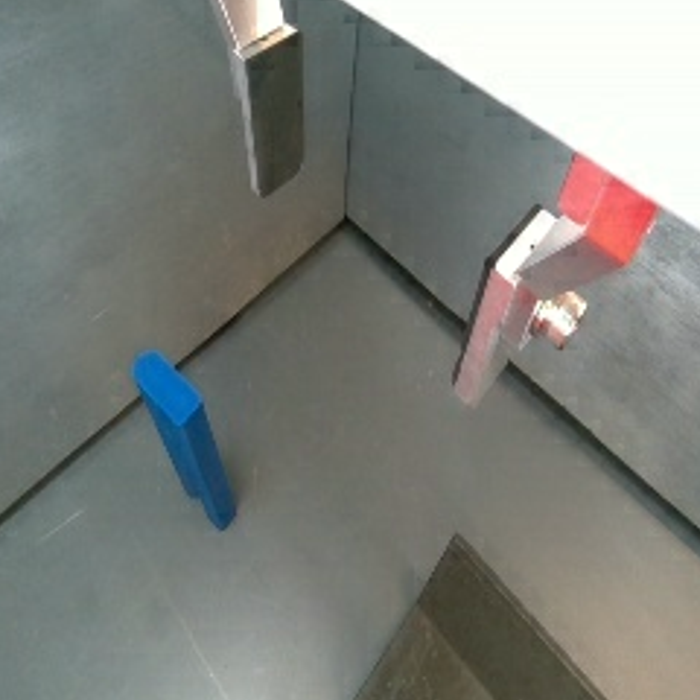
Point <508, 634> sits 23.6 centimeters from the camera.
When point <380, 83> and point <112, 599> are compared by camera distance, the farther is point <380, 83>.
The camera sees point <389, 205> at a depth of 39.1 centimeters.
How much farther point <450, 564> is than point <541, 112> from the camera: 17.5 centimeters.
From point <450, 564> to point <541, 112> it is 21.2 centimeters.
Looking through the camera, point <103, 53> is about 30.0 centimeters away.
